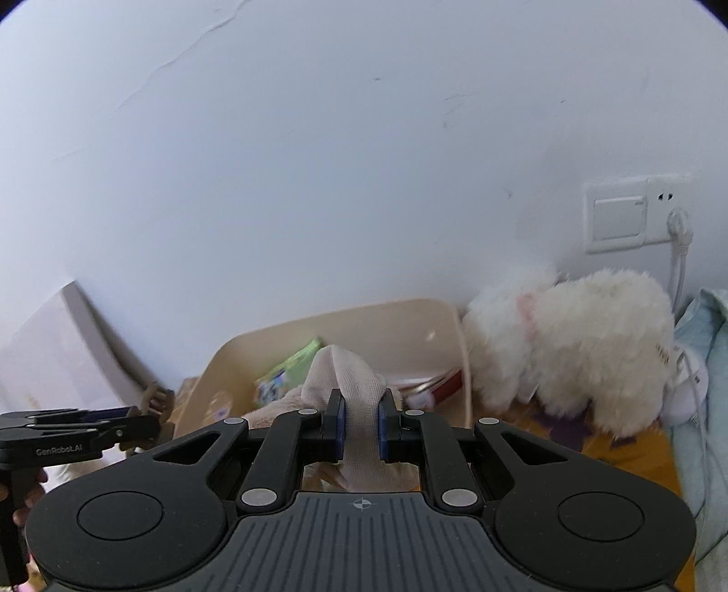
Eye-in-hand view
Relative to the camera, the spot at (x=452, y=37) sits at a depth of 0.216 m.
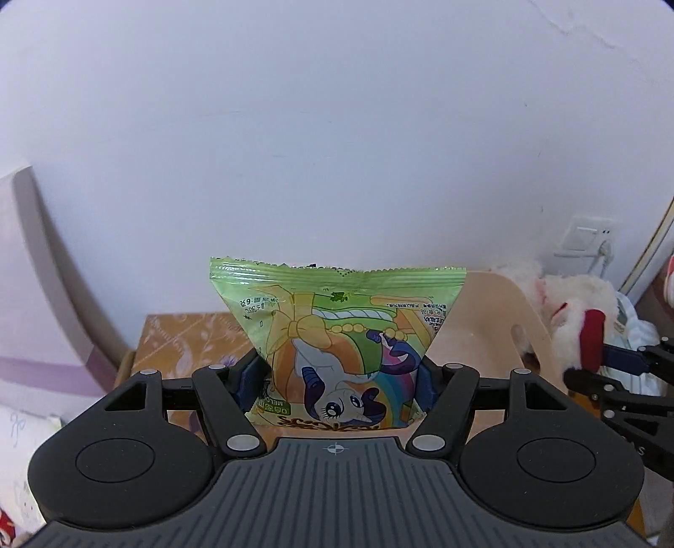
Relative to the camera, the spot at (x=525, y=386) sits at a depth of 0.080 m.
